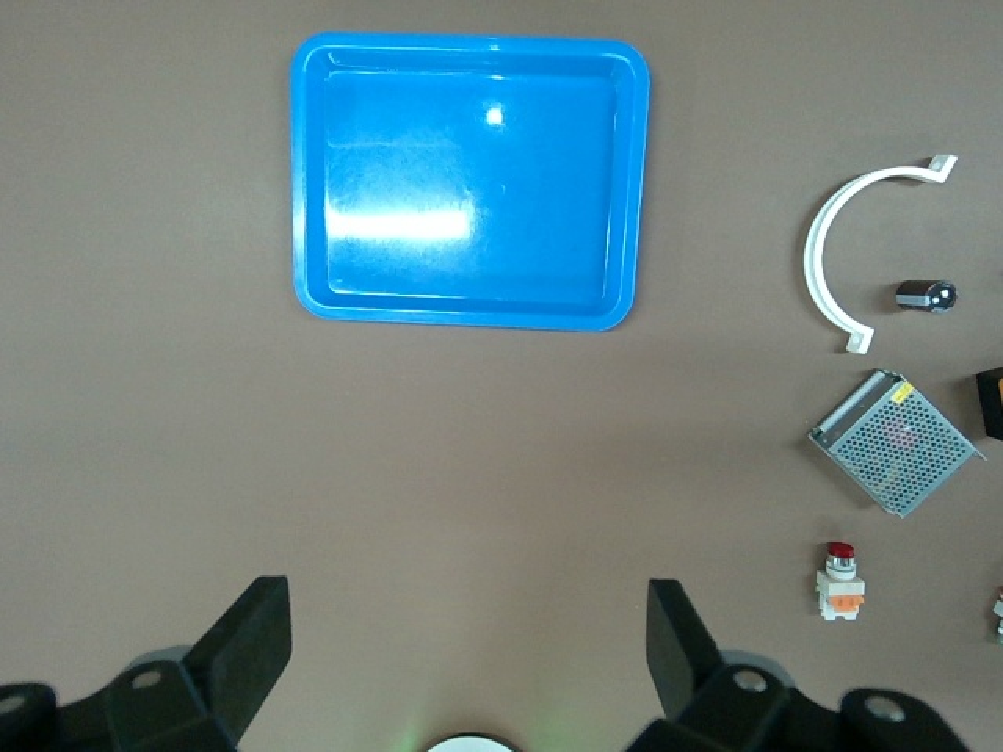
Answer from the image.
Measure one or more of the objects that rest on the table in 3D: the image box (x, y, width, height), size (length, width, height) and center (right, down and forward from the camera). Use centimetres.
small black silver cylinder: [896, 280, 62, 33]; [3.0, 2.5, 5.0]; [40.4, -7.6, 57.8] cm
blue plastic tray: [291, 33, 359, 298]; [33.1, 25.9, 3.3]; [-3.5, -18.1, 58.7] cm

